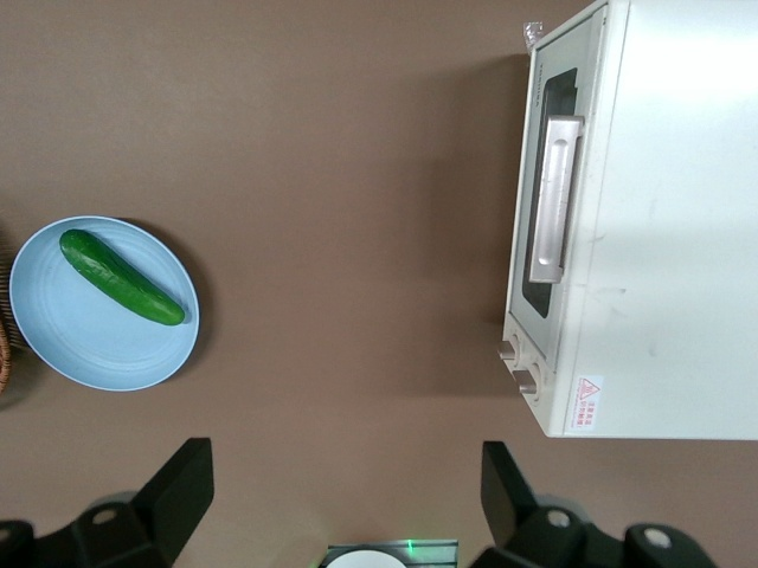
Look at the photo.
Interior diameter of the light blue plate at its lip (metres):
0.207
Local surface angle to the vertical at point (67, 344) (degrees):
69
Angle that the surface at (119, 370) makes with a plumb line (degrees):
64
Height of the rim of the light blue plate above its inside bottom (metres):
0.019
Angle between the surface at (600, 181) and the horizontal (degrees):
7
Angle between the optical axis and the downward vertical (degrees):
16
